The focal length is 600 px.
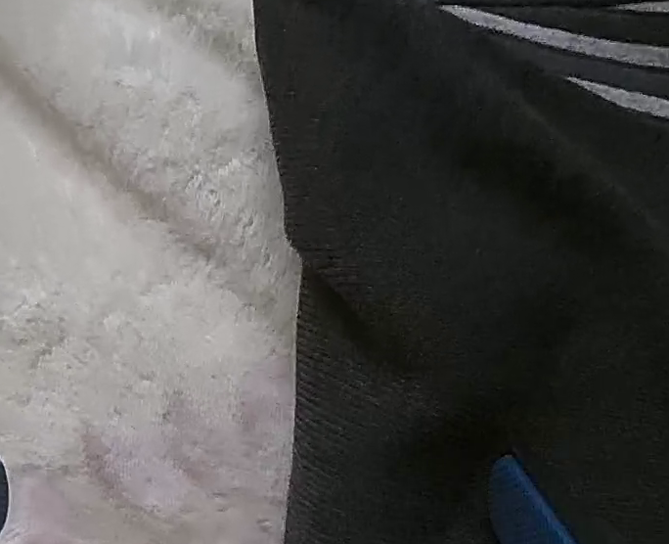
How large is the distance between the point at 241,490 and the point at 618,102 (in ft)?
0.490

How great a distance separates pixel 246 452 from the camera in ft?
0.430

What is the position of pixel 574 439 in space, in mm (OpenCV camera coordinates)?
(60, 40, 136)

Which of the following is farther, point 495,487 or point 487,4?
point 487,4

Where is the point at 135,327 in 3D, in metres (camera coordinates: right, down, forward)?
(-0.047, 0.013, 0.136)

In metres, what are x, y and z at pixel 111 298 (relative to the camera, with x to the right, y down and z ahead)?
(-0.053, 0.006, 0.138)

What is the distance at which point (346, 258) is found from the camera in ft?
0.458

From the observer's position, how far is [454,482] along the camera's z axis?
13.1 centimetres

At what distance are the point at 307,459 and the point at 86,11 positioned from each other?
142mm

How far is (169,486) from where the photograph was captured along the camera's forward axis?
0.419 ft

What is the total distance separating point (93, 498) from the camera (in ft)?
0.412

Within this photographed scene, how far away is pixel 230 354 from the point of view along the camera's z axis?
0.136 meters

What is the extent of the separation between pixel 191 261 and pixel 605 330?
10.5 centimetres

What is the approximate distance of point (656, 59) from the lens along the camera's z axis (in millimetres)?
166

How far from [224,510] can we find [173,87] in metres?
0.109

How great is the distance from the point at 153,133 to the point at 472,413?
0.106m

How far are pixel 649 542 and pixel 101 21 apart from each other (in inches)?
8.22

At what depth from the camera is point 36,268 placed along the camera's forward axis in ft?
0.454

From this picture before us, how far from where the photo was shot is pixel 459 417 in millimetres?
134
